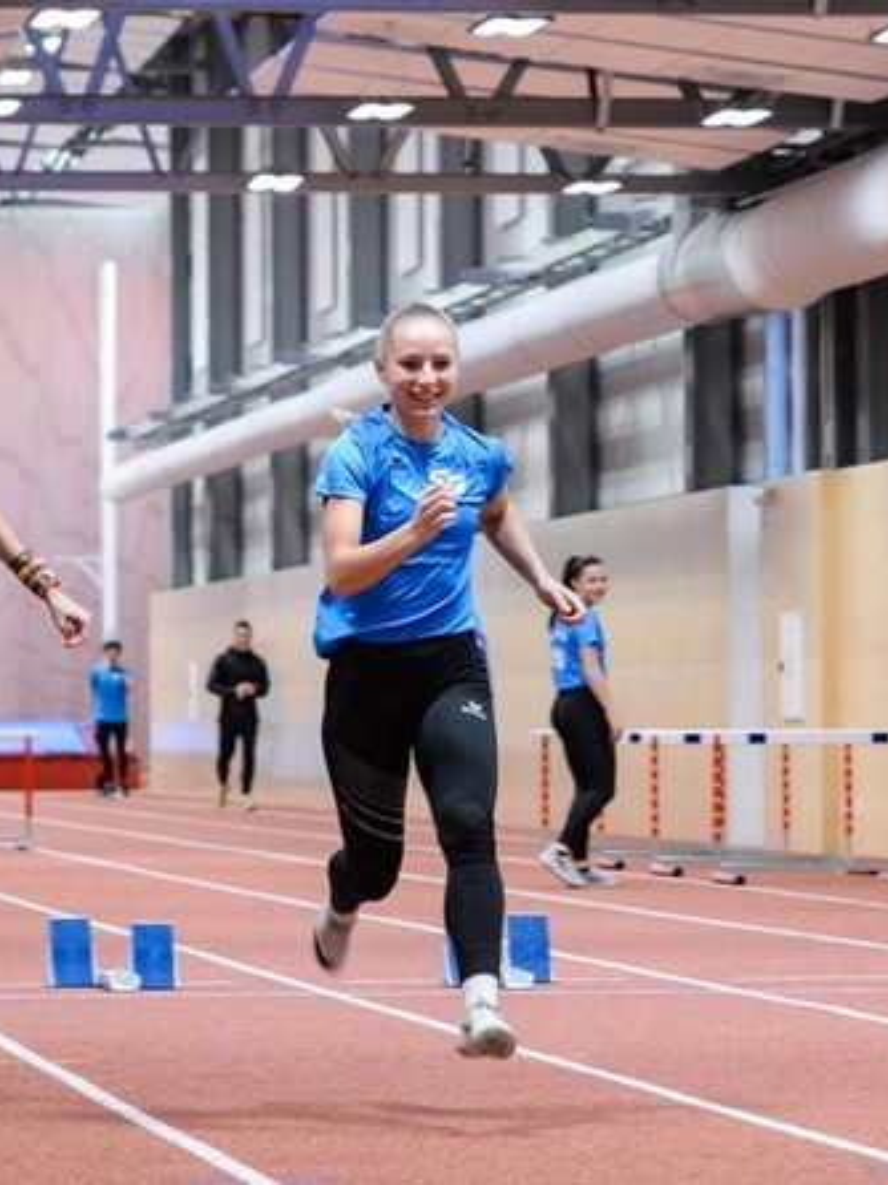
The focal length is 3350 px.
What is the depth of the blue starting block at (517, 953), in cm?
1217.2
